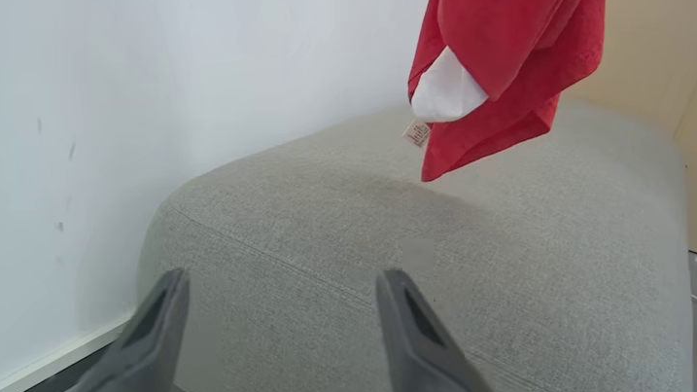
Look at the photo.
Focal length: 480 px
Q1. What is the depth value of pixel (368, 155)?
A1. The depth at pixel (368, 155) is 65 centimetres.

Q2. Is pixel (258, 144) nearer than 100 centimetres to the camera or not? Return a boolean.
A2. true

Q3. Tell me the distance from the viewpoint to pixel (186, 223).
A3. Looking through the camera, pixel (186, 223) is about 49 centimetres away.

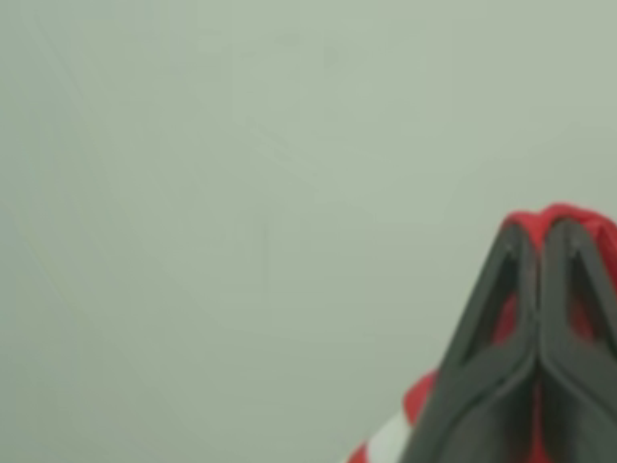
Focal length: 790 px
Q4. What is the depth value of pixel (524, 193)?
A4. The depth at pixel (524, 193) is 67 centimetres.

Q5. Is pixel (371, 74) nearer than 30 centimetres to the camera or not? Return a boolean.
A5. false

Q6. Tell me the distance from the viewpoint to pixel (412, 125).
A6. Looking through the camera, pixel (412, 125) is about 63 centimetres away.

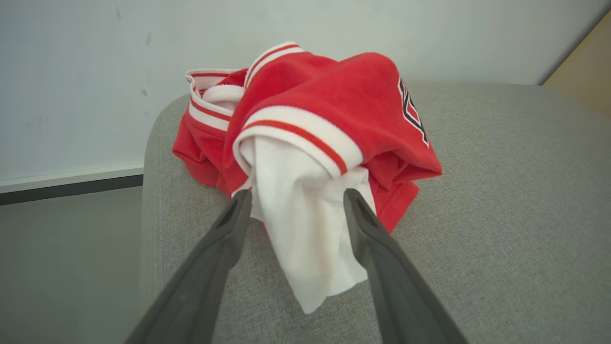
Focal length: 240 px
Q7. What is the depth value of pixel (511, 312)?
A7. The depth at pixel (511, 312) is 15 centimetres.

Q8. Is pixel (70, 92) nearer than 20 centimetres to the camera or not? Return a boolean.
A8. false

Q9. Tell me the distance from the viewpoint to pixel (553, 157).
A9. Looking through the camera, pixel (553, 157) is about 27 centimetres away.

